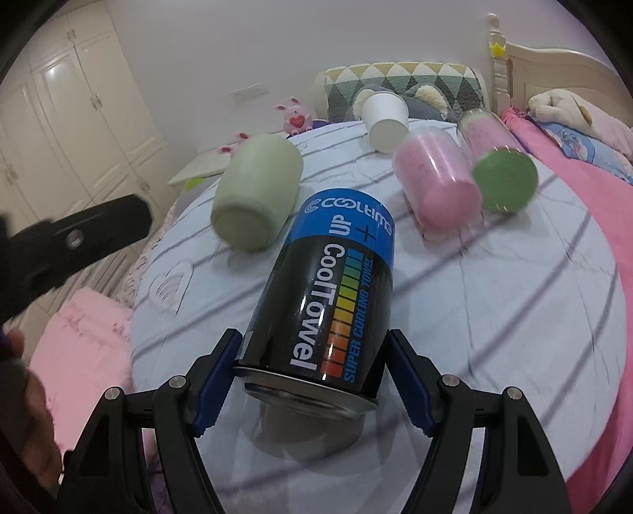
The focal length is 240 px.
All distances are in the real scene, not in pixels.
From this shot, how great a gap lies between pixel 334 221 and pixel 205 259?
0.527 feet

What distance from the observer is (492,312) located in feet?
0.393

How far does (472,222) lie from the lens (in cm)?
17.0

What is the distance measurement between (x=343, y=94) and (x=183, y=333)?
102.5cm

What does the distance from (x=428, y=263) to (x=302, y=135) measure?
350 millimetres

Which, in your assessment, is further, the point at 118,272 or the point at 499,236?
the point at 118,272

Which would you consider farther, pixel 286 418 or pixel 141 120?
pixel 141 120

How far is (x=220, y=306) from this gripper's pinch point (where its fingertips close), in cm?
9.1

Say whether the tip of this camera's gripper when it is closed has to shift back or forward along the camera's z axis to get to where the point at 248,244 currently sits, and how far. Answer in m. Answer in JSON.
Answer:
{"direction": "forward", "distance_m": 0.078}

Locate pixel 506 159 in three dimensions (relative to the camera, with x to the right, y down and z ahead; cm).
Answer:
(15.1, -8.7, 13.1)

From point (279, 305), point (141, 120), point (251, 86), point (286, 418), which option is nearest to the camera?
point (279, 305)

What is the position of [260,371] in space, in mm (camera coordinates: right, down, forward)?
(-19, 36, 80)

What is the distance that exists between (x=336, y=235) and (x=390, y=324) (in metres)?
0.066

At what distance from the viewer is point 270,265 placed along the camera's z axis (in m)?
0.195

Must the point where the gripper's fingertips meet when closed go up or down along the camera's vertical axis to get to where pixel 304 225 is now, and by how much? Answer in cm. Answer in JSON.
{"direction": "up", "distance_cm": 5.9}

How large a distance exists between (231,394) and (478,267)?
0.606 feet

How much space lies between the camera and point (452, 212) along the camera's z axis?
0.153 metres

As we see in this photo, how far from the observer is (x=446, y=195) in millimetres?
143

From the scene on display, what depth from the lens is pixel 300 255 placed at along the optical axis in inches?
4.21

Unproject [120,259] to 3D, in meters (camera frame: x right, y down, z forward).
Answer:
(-1.381, -0.081, 1.346)

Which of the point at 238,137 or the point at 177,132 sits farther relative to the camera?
the point at 177,132

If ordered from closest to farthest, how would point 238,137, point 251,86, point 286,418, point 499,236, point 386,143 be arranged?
point 286,418, point 499,236, point 386,143, point 238,137, point 251,86

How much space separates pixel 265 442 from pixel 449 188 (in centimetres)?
19.3

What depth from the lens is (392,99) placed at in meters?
0.262

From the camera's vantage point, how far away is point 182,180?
4.176 ft

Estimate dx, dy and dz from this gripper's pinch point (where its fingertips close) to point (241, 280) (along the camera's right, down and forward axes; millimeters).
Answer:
(-60, -29, 64)

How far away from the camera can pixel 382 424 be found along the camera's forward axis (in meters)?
0.102
